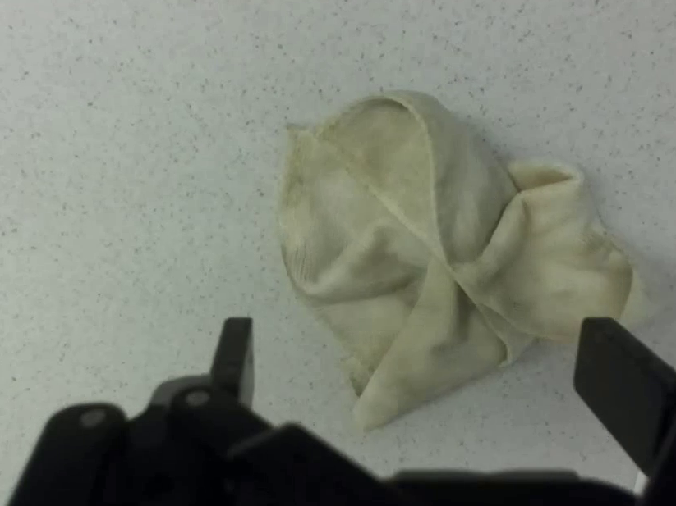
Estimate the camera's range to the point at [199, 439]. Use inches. It's about 4.0 inches away.
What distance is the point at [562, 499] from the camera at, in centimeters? Estimated at 9.3 centimeters.
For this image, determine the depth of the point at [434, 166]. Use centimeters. It's roughly 27.3 centimeters from the lens.
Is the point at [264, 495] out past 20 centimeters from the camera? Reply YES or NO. NO
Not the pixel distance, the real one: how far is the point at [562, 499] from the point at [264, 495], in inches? Around 1.8 inches, point to point.
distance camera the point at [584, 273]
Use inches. Somewhere near 12.4 inches.
